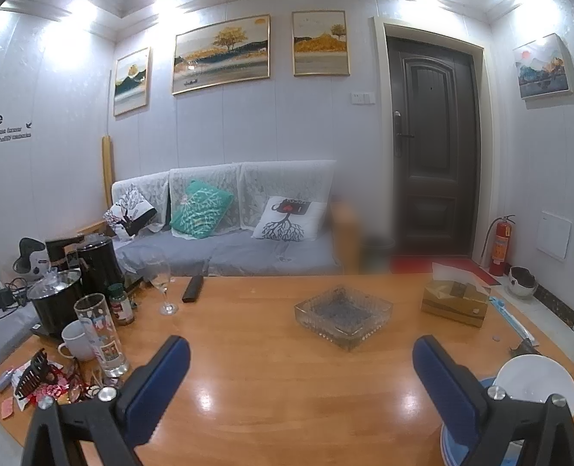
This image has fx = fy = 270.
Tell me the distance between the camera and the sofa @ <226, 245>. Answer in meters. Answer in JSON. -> {"estimate_m": 1.46}
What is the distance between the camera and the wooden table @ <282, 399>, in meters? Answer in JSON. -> {"estimate_m": 0.33}
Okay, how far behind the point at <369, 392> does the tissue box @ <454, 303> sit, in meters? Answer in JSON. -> {"estimate_m": 0.14}
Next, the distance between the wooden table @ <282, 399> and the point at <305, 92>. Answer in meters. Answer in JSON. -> {"estimate_m": 1.87}
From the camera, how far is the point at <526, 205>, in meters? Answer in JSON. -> {"estimate_m": 1.37}
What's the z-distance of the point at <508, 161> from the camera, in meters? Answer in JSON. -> {"estimate_m": 1.54}
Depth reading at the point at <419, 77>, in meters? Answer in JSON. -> {"estimate_m": 1.73}
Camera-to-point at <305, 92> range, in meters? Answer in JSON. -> {"estimate_m": 1.71}
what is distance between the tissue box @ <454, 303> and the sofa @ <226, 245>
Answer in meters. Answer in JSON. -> {"estimate_m": 1.22}
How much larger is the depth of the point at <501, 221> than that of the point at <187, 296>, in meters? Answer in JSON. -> {"estimate_m": 0.96}
